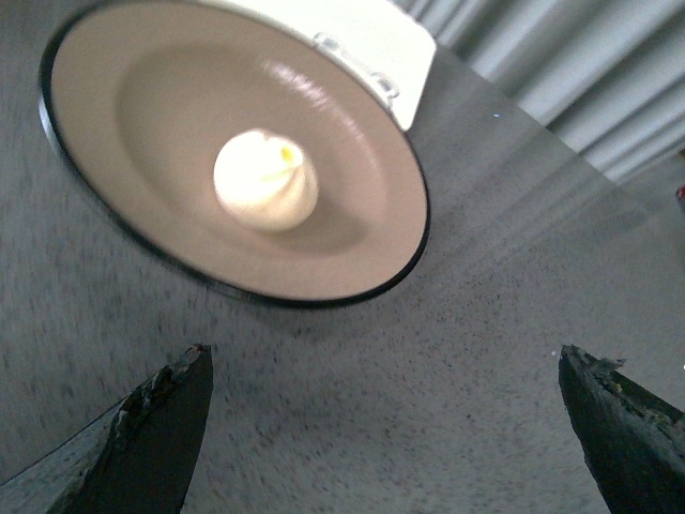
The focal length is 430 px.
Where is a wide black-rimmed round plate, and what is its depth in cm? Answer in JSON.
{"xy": [151, 82], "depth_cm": 24.0}
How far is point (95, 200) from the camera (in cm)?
16.8
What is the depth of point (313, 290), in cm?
20.3
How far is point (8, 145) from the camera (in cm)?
21.4
